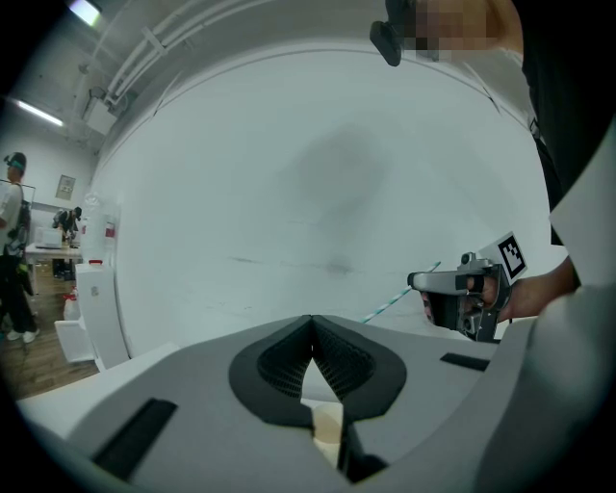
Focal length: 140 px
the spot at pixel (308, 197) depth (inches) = 14.5
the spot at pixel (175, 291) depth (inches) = 16.7
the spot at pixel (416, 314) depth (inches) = 12.2
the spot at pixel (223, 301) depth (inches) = 15.4
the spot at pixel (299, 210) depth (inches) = 14.6
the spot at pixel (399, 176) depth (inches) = 13.2
